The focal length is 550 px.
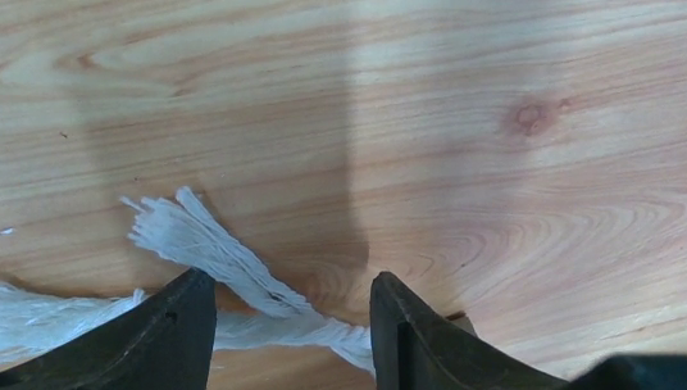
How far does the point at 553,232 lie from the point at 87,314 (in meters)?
0.139

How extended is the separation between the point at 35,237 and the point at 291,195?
61 mm

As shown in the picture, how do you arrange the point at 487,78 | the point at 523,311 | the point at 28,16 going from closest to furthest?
the point at 28,16
the point at 487,78
the point at 523,311

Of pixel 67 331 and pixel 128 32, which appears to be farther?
pixel 67 331

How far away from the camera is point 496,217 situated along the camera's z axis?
162 millimetres

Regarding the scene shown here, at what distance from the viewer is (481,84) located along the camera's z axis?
12.5cm

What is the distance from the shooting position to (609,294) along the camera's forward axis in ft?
0.703

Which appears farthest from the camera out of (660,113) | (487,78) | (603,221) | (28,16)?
(603,221)

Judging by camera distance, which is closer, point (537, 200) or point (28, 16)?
point (28, 16)

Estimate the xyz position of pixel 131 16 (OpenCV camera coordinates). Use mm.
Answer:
(-37, -31, 94)

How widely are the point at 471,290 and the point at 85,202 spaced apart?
0.125 meters

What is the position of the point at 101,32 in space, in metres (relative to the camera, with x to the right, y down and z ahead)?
(-0.042, -0.028, 0.095)

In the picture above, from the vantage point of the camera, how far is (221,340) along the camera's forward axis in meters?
0.166

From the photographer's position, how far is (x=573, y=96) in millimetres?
136

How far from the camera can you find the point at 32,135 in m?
0.105

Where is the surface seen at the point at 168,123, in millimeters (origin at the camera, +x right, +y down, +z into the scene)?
(-36, -15, 111)

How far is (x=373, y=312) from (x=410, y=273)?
3.5 cm

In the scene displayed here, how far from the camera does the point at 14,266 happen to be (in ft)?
0.418

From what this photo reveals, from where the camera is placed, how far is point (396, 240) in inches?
6.22

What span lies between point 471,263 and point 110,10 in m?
0.127

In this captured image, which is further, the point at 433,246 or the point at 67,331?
the point at 433,246

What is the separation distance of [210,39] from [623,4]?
0.086 metres

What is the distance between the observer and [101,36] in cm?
9.5
